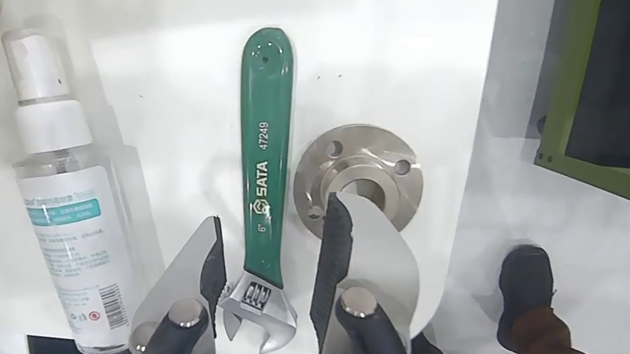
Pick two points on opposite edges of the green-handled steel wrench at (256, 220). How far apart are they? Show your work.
Physical size ≈ 13.3 cm
Edges: (254, 33), (258, 323)
Size in pixels = √((258 − 254)² + (323 − 33)²) = 290 px
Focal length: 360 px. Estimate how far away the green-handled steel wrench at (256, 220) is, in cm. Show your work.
Depth = focal length × physical size ÷ size in pixels = 360 × 13.3 ÷ 290 = 16.5 cm
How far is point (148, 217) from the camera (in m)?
0.18
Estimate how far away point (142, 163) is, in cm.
17.1
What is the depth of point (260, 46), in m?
0.14
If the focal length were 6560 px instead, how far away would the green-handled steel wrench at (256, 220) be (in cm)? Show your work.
Depth = focal length × physical size ÷ size in pixels = 6560 × 13.3 ÷ 290 = 300.9 cm
